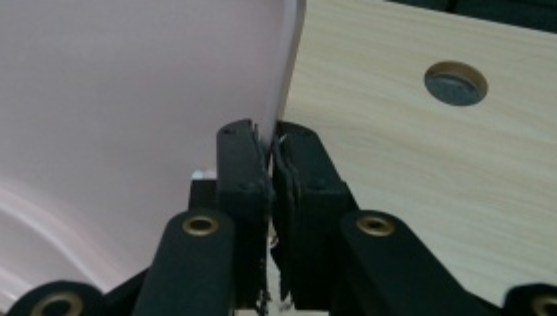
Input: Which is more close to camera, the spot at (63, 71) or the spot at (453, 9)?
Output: spot at (63, 71)
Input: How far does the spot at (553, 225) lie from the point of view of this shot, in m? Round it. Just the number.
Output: 0.32
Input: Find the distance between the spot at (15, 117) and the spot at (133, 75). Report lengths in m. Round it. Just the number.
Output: 0.07
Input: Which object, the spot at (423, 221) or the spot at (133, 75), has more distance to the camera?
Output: spot at (423, 221)
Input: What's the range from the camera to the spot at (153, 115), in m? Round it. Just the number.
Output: 0.17
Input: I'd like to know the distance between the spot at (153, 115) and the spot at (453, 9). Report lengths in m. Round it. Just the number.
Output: 1.32
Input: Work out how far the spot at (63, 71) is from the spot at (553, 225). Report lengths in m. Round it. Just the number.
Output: 0.32
